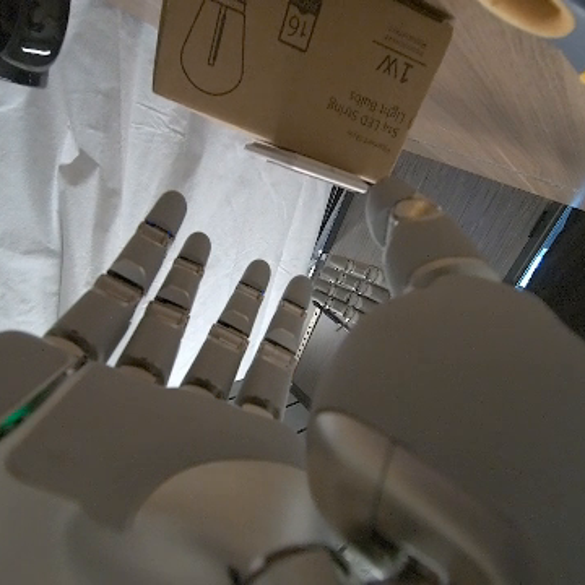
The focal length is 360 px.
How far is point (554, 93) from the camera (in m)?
0.235
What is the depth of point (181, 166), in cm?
79.3
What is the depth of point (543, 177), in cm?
52.0
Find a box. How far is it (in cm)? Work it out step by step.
Position in the image: (303, 73)
Edges: (158, 94), (424, 94)
Span in pixels = 424 − 158 = 266 px
True span ≈ 15.2 cm
Distance = focal length × true span / span in pixels = 360 × 15.2 / 266 = 20.6 cm
